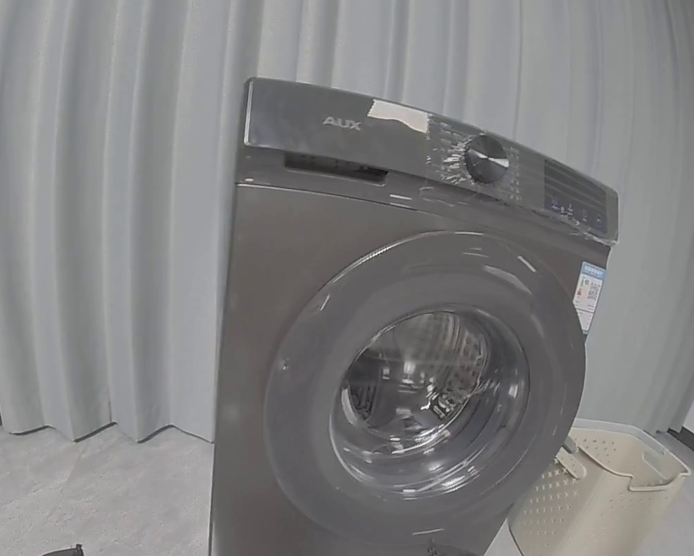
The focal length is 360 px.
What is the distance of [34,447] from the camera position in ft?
2.352

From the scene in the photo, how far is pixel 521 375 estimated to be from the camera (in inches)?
20.66

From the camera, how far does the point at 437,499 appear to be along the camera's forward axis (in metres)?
0.535

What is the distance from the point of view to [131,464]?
2.596 feet

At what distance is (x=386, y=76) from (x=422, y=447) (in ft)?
2.888

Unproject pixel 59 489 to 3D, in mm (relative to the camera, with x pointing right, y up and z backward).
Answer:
(-697, -503, -606)

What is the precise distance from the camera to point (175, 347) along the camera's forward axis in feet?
3.116

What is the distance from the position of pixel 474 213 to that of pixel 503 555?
85.9 centimetres

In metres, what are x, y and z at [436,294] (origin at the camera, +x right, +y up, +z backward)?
(0.108, -0.017, -0.454)

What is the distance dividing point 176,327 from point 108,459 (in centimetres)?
43.6

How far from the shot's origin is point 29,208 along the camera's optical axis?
73.1 cm

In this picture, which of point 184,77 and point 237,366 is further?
point 184,77

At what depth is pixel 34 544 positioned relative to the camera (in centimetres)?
42.9

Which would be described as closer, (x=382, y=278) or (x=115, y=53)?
(x=382, y=278)

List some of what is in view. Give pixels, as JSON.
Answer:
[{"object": "machine", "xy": [400, 350]}]

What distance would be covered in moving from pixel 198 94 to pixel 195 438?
0.995 metres

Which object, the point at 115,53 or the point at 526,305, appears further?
the point at 115,53

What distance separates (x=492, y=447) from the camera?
21.47 inches
